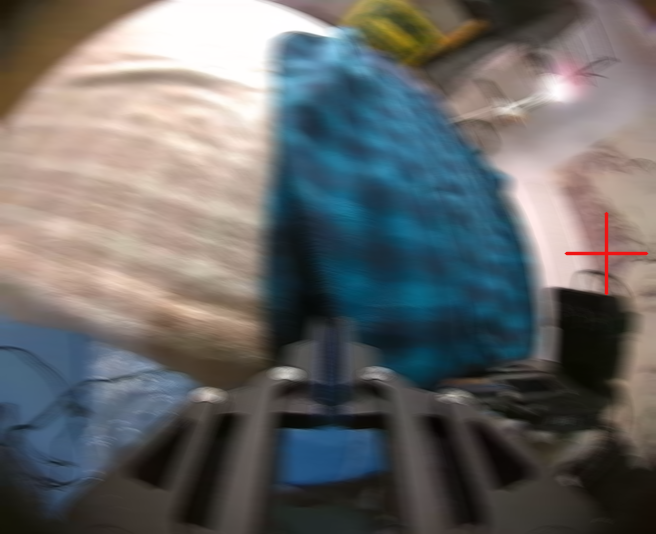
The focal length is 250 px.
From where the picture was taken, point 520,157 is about 1200mm away.
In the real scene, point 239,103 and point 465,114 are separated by 1735mm, point to point.
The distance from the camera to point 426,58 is 742mm.
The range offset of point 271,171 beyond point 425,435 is 128mm.
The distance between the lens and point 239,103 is 189mm.
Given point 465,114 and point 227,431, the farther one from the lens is point 465,114.
